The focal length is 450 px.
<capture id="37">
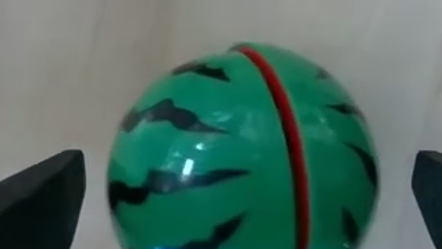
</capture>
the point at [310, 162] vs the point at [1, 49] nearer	The point at [310, 162].
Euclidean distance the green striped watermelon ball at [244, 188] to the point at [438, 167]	1.9 in.
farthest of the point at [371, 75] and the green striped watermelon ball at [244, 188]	The point at [371, 75].
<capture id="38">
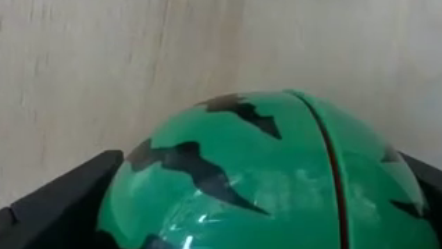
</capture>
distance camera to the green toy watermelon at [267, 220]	2.5 in.
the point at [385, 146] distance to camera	3.0 in.
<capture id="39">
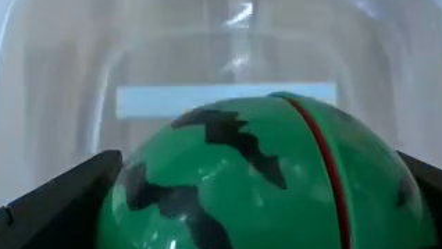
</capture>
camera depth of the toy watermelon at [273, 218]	2.5 in.
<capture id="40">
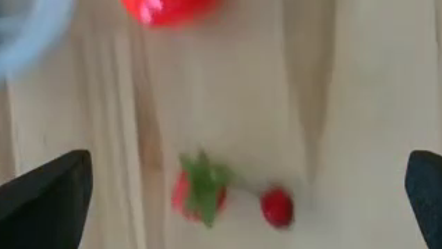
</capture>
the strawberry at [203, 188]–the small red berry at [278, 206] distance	1.8 in.
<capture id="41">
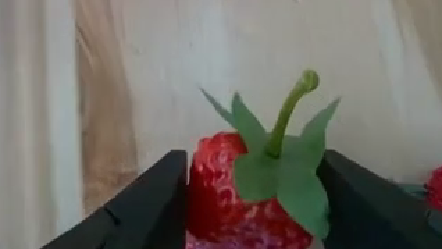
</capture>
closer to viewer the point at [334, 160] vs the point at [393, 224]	The point at [393, 224].
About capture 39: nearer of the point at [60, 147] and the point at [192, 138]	The point at [192, 138].
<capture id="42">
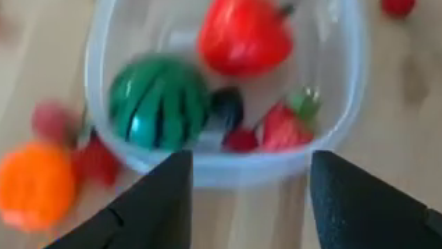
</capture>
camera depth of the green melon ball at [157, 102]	9.7 in.
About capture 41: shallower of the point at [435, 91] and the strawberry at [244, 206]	The strawberry at [244, 206].
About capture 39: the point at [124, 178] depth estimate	3.1 in.
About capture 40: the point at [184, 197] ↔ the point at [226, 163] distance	1.3 in.
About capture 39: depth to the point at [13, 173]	7.2 in.
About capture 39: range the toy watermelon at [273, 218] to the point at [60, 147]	5.4 in.
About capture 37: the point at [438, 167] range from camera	3.9 in.
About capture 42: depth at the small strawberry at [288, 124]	10.6 in.
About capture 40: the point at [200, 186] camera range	10.5 in.
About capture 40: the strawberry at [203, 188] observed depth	10.5 in.
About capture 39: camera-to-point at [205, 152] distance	2.8 in.
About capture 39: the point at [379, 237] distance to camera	2.6 in.
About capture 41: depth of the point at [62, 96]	4.8 in.
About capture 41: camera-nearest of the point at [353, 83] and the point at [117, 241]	The point at [117, 241].
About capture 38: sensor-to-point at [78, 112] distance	4.3 in.
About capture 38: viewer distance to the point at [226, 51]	4.2 in.
